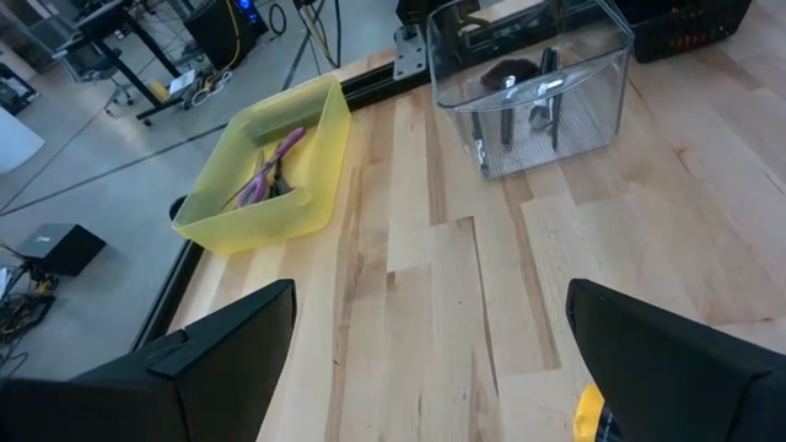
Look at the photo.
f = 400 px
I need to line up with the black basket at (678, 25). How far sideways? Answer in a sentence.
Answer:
That's 26.1 cm right.
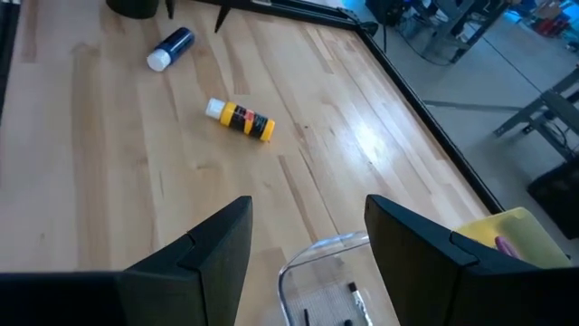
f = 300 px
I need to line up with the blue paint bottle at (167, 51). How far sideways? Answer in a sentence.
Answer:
That's 19.7 cm left.
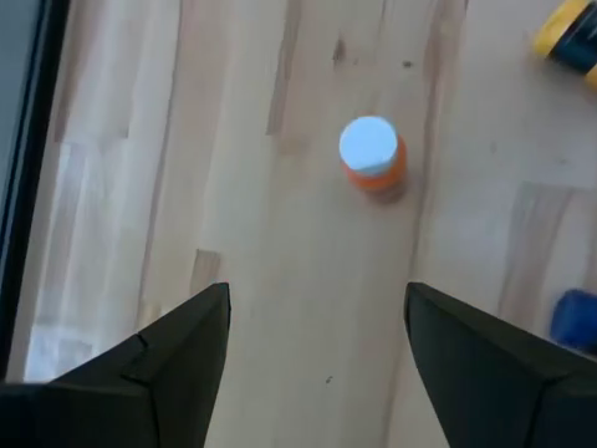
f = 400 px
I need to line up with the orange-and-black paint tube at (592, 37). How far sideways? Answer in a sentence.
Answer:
That's 16.1 cm right.
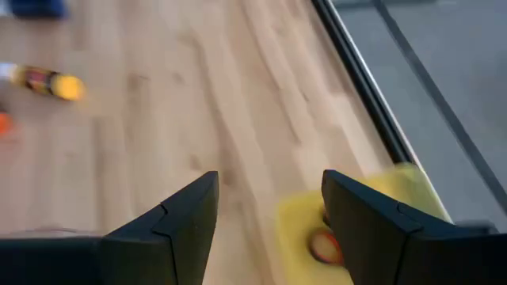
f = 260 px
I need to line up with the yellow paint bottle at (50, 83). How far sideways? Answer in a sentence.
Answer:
That's 28.3 cm left.
